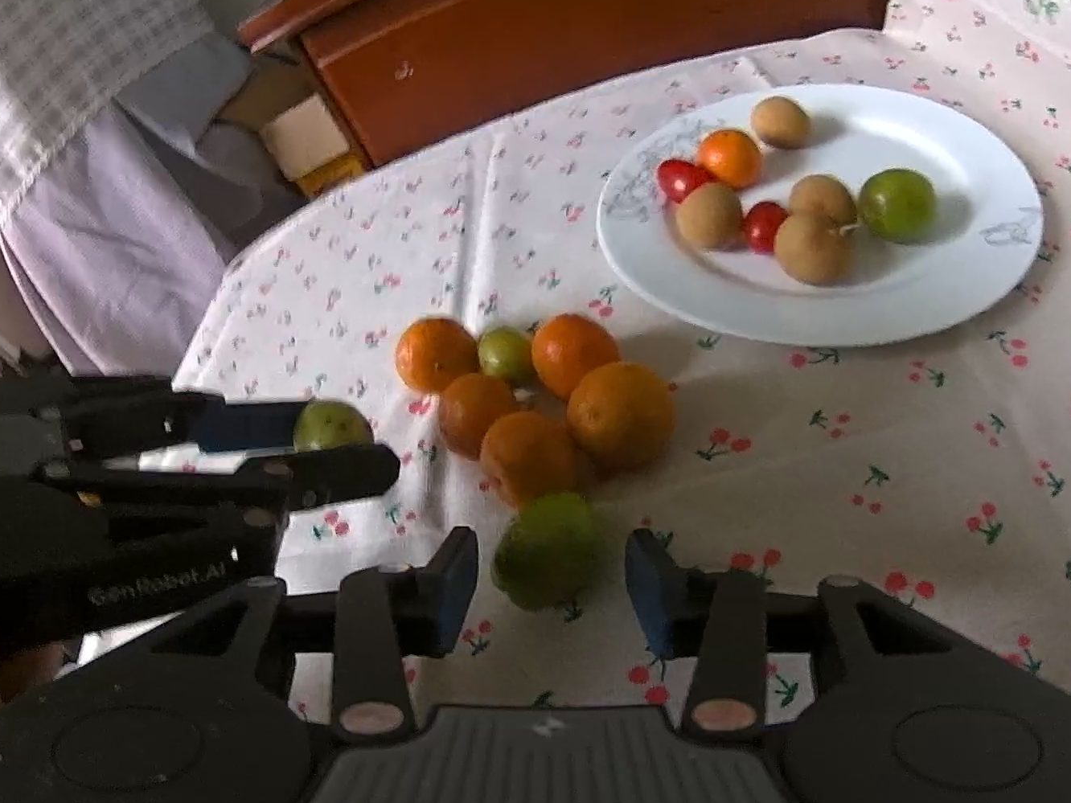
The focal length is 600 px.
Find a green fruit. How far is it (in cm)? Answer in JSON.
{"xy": [547, 555], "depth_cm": 14.4}
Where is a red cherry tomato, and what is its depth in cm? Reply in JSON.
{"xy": [762, 222], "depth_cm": 21.8}
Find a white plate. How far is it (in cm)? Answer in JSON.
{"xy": [900, 290], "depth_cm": 18.7}
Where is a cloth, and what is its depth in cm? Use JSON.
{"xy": [1003, 469], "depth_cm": 13.9}
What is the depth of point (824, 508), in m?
0.16
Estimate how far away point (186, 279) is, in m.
0.56
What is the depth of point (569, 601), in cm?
17.1
